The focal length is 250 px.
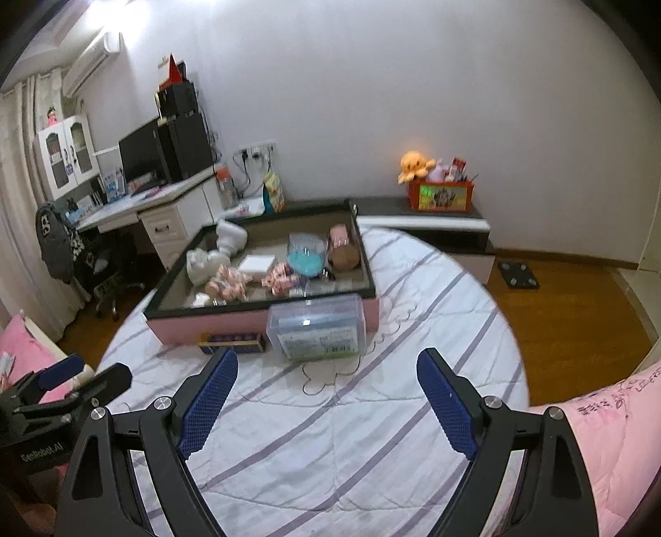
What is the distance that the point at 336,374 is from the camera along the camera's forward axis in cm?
23.4

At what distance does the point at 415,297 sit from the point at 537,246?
176.7cm

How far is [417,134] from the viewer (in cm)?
113.4

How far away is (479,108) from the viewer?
0.940 metres

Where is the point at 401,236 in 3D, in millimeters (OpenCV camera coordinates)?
(128, -80, 412)

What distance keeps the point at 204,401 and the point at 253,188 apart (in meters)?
1.597

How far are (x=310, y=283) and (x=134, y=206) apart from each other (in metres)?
1.322

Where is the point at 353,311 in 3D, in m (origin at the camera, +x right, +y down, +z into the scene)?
(0.024, 0.024, 0.222)

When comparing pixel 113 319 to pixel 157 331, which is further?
pixel 113 319

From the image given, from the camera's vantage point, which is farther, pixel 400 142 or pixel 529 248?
pixel 529 248

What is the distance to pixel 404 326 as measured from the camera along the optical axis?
0.267 m

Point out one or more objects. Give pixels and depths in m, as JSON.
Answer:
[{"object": "orange plush octopus", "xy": [414, 164], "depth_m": 1.090}, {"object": "low dark-topped cabinet", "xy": [417, 215], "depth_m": 1.158}, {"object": "white desk", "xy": [165, 207], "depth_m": 1.040}]

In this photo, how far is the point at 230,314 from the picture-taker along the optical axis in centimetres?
25.3

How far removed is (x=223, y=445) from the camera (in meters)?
0.182

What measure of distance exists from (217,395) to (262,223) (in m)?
0.387

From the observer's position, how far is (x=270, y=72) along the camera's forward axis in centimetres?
101.4

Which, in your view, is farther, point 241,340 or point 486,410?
point 241,340

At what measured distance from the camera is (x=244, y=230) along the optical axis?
1.442 feet
